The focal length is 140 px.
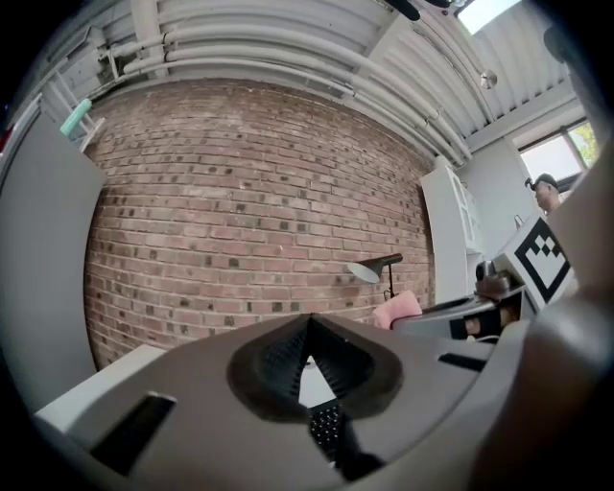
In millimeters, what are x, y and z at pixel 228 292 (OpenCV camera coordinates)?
(-317, 195, 519)

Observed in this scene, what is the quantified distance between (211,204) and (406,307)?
2.344ft

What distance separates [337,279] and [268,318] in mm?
364

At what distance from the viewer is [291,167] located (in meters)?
0.71

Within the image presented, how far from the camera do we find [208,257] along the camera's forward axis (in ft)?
1.69

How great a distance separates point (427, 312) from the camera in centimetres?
14.3

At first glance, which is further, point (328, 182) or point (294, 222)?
point (328, 182)

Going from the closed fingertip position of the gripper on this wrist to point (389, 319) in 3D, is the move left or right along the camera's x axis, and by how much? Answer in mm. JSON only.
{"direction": "right", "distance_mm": 87}

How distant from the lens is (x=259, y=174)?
0.65m

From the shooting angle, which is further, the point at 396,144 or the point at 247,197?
the point at 396,144

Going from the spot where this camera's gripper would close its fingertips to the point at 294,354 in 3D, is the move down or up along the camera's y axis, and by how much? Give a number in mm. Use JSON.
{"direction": "down", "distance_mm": 18}

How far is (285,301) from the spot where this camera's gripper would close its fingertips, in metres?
0.53

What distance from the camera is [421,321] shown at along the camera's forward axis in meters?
0.11

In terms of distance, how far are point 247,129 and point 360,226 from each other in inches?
33.70

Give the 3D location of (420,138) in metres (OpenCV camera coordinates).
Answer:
(1.309, -1.224, 1.206)

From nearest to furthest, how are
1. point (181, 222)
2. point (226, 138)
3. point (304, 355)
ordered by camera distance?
point (304, 355), point (181, 222), point (226, 138)

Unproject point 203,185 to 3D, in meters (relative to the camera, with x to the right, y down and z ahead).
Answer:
(-0.473, -0.262, 0.547)

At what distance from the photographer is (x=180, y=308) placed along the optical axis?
0.44 meters

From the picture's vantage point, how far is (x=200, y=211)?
530mm

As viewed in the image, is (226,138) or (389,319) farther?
(226,138)

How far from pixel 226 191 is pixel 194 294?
0.46 metres

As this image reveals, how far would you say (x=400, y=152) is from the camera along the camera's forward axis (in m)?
1.17

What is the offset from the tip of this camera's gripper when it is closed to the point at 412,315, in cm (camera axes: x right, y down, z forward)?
(11.4, 3.1, 2.8)

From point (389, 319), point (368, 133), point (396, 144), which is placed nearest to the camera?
point (389, 319)

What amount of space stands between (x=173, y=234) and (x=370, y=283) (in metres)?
0.99

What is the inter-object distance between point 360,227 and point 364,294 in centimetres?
37.1

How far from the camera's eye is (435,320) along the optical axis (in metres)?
0.10
